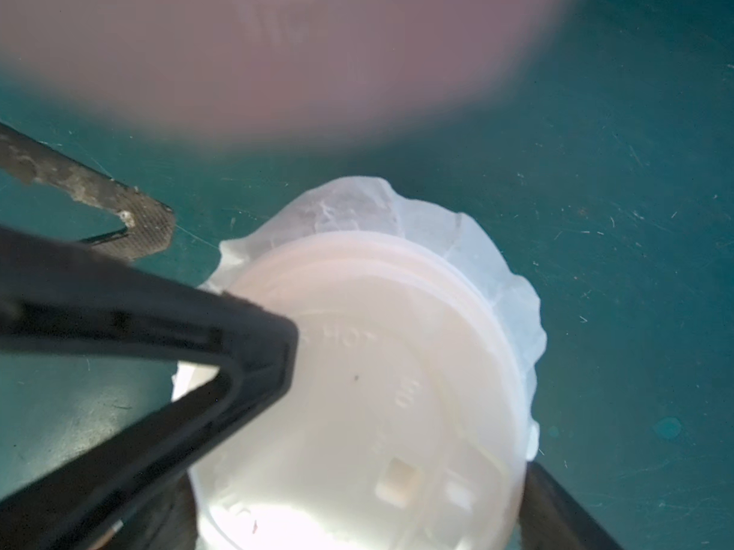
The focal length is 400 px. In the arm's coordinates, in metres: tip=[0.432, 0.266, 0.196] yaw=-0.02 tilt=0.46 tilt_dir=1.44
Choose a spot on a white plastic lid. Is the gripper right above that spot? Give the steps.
White plastic lid: pixel (357, 498)
Spot straight below the gripper: (348, 502)
Gap right in the picture: about 0.001 m
Gap up in the picture: about 0.004 m
Picture right, in the arm's axes = (cos(yaw), sin(yaw)) = (cos(-0.02), sin(-0.02)) = (1.000, -0.020)
Picture up, in the arm's axes = (-sin(yaw), cos(yaw)) = (0.020, 1.000)
Move = gap right * picture right + gap up * picture up = 0.001 * (1.000, -0.020) + 0.004 * (0.020, 1.000) = (0.001, 0.004) m
Goal = tip + move = (0.432, 0.266) + (0.001, 0.004) = (0.433, 0.270) m
Distance to move = sqrt(0.001^2 + 0.004^2) = 0.004 m
Lined up (within 0.02 m)? 0.004 < 0.02, so yes
